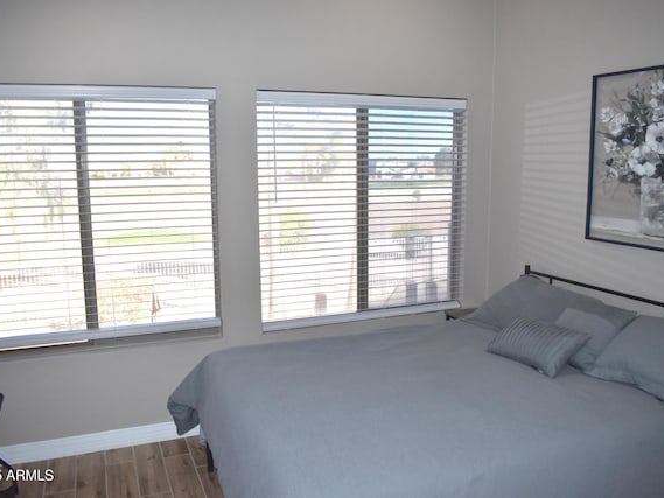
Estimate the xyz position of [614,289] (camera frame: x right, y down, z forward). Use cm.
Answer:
(159, 23, 333)

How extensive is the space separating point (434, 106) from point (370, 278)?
1.25 metres

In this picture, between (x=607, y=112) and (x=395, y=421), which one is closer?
(x=395, y=421)

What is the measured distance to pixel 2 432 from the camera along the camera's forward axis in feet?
11.2

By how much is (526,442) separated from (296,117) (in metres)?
2.38

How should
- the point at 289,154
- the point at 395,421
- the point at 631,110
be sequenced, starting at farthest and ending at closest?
1. the point at 289,154
2. the point at 631,110
3. the point at 395,421

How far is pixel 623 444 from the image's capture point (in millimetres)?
2268

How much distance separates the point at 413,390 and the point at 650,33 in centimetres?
217

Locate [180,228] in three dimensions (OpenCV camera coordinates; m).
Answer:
(-0.90, -0.13, 3.57)

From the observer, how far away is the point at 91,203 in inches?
134

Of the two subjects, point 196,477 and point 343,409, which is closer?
point 343,409

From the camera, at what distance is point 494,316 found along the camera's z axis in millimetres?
3545

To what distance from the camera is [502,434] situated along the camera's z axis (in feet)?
7.28

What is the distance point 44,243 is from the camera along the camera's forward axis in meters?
3.35

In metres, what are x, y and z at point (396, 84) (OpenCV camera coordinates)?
(0.43, -1.09, 3.93)

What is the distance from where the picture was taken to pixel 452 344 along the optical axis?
128 inches

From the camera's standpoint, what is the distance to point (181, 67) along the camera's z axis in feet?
11.3

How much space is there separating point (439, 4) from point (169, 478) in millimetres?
3394

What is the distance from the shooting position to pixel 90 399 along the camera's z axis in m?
3.54

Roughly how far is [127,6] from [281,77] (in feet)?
3.07

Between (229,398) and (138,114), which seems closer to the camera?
(229,398)

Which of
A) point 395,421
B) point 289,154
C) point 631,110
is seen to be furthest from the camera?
point 289,154

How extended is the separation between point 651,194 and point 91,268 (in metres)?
3.08
